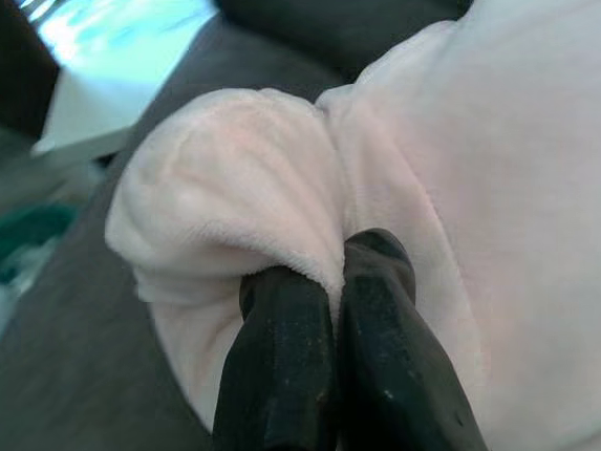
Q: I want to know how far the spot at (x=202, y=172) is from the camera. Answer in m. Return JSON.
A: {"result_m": 0.084}
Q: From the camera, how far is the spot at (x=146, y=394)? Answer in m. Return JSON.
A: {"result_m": 0.261}
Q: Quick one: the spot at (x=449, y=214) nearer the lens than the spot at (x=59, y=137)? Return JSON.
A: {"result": true}
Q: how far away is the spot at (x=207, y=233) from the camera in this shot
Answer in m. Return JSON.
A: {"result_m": 0.077}
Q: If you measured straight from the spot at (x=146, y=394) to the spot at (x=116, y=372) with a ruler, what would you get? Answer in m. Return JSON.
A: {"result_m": 0.025}
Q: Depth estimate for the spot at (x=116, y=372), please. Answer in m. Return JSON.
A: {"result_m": 0.267}
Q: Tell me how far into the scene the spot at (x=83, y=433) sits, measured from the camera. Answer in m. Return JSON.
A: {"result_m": 0.247}
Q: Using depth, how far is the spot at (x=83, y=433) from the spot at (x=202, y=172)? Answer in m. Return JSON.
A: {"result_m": 0.239}
